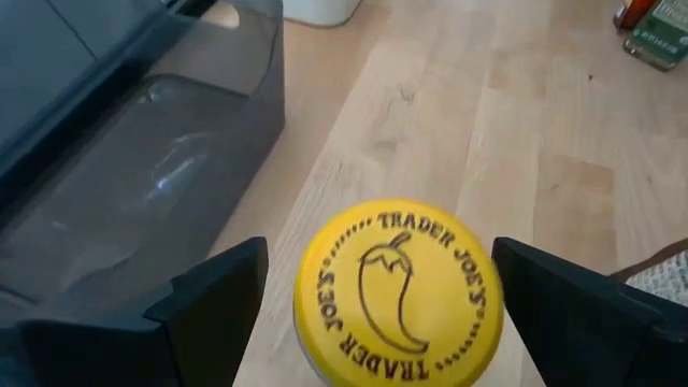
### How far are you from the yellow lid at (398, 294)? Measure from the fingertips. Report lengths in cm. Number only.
3.2

